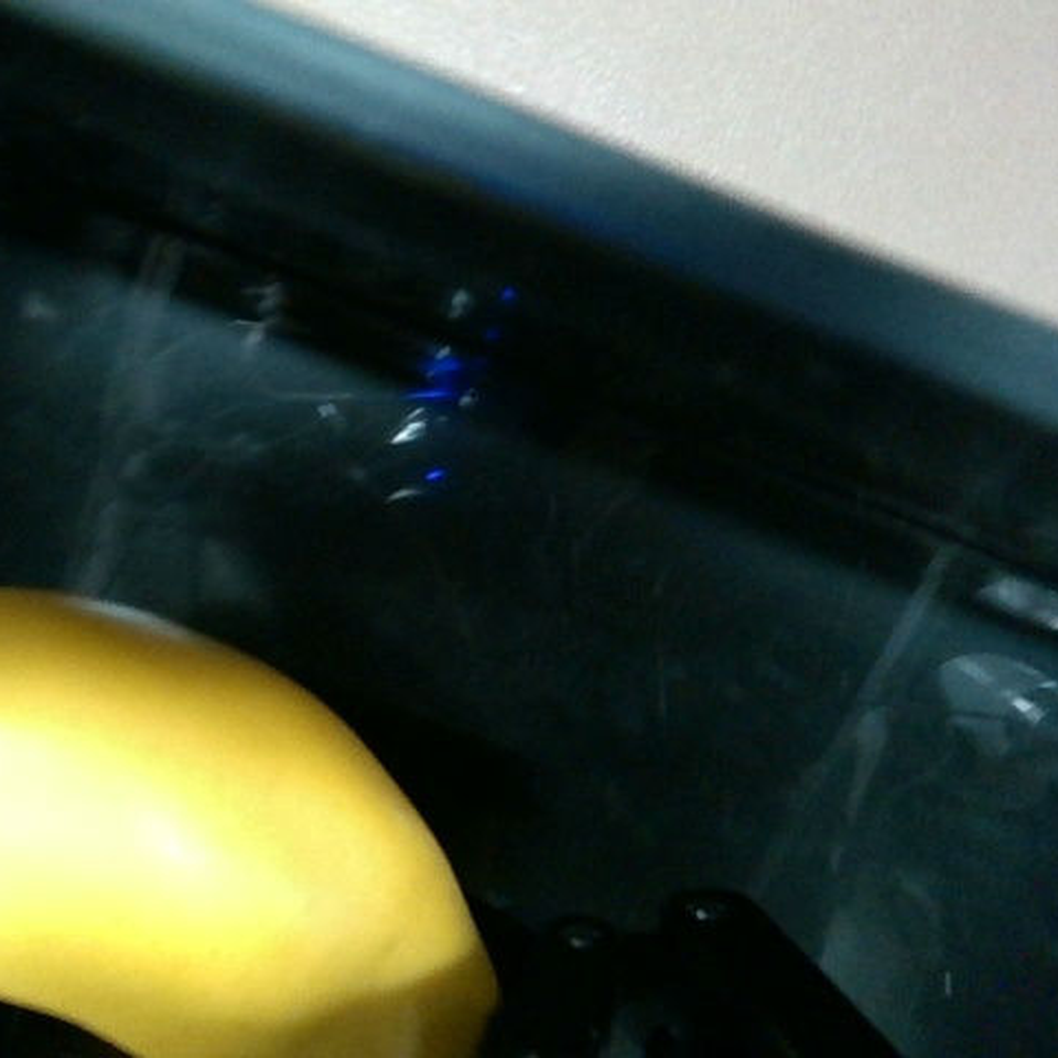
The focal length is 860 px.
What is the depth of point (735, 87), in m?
0.12
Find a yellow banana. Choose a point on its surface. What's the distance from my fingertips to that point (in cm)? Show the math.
Where the fingertips would meet: at (352, 861), depth ≈ 16.4 cm
Yellow banana: at (49, 803), depth ≈ 8.4 cm
Ahead = object depth − fingertip depth = 8.4 − 16.4 = -8.0 cm
Right of the fingertips ≈ -2.5 cm
Down from the fingertips ≈ -3.6 cm
Total distance = √(ahead² + right² + down²) = √((-8.0)² + (-2.5)² + (-3.6)²) = 9.1 cm
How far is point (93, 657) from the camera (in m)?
0.09
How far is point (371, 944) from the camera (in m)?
0.09
